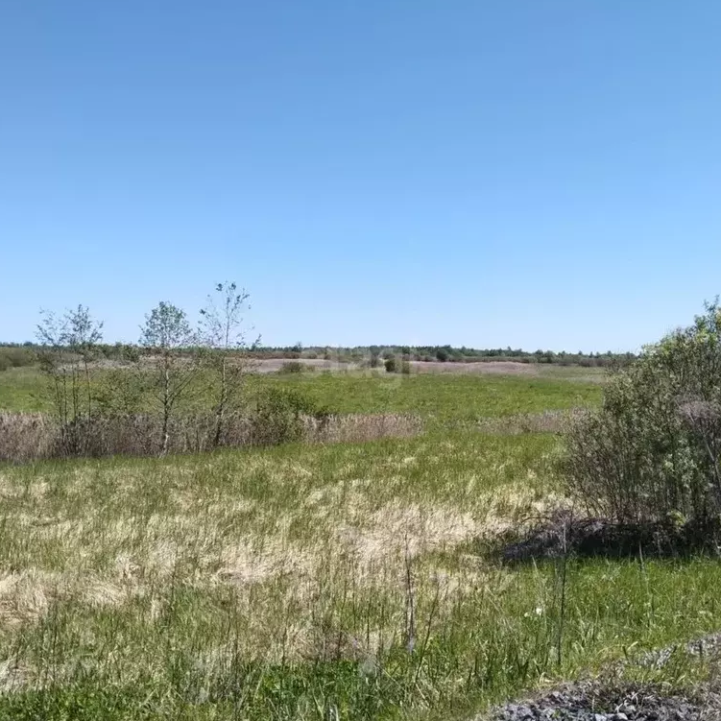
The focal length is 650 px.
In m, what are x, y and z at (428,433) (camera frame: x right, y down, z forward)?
(2.34, 2.51, 22.37)

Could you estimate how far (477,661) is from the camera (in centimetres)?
403

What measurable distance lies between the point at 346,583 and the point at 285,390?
17984 millimetres

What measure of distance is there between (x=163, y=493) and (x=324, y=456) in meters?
5.54

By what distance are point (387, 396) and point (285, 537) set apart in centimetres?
3308

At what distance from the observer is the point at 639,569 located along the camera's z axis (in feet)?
23.0

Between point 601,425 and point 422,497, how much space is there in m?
3.61

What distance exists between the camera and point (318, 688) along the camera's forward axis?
3.95 m

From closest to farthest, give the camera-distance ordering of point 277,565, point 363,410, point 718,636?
point 718,636
point 277,565
point 363,410

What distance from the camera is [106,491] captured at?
1208 cm

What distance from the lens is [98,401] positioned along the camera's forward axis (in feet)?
63.6

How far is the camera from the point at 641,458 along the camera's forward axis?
332 inches

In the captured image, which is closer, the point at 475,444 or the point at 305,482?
the point at 305,482

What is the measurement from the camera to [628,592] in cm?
596

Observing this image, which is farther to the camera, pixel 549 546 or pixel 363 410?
pixel 363 410

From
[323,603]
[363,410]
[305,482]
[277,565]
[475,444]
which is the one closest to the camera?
[323,603]

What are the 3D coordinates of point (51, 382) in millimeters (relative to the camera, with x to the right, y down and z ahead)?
(-9119, 656, 19196)

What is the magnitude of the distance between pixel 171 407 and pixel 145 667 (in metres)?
15.9

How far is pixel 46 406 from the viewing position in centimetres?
3040

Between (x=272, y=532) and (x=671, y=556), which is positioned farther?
(x=272, y=532)

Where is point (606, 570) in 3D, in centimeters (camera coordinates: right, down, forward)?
(264, 226, 699)

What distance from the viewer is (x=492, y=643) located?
4.38 metres

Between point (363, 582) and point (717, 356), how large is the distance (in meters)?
5.02
